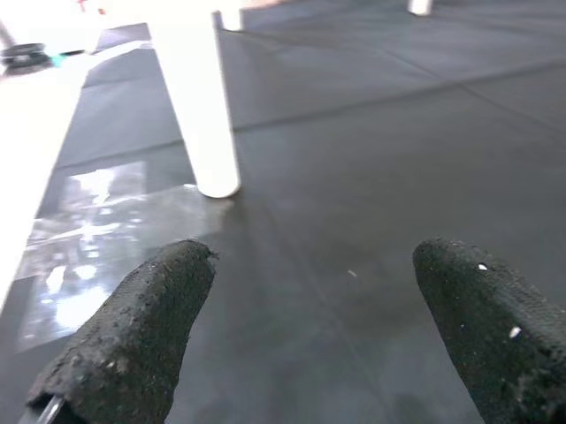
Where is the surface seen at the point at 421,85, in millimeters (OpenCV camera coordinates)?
(164, -153, 434)

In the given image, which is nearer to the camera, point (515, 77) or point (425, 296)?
point (425, 296)

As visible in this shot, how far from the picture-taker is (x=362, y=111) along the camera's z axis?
15.05 inches

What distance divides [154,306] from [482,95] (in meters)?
0.445

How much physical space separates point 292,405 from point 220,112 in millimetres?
186

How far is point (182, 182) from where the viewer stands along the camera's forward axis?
31.0 cm

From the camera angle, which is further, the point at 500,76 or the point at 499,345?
the point at 500,76

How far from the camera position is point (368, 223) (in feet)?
0.826

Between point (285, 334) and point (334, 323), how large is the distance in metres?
0.027

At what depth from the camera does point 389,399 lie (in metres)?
0.157

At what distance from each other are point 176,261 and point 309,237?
0.550ft

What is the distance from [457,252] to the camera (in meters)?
0.083

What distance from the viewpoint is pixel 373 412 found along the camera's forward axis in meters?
0.153

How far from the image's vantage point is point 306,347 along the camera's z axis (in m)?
0.180

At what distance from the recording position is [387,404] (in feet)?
0.509

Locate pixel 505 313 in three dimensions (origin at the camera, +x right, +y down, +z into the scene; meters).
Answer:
(0.040, 0.019, 0.066)

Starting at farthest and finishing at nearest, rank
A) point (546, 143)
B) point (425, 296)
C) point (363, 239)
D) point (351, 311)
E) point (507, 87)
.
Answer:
point (507, 87) → point (546, 143) → point (363, 239) → point (351, 311) → point (425, 296)

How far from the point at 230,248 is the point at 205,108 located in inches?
3.74

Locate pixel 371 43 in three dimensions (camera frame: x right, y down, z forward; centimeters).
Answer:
(13.6, -26.6, 56.9)

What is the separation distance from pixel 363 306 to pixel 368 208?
0.086 metres

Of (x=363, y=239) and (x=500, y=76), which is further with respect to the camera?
(x=500, y=76)

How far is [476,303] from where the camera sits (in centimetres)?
7.4

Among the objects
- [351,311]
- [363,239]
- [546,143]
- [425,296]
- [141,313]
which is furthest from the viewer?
[546,143]
